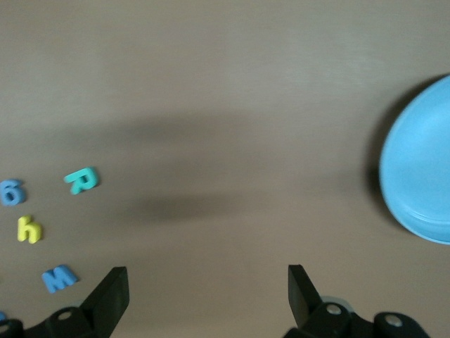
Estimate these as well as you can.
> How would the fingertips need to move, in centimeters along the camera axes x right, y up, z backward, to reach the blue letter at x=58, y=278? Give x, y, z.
(-21.5, -8.6, -19.9)
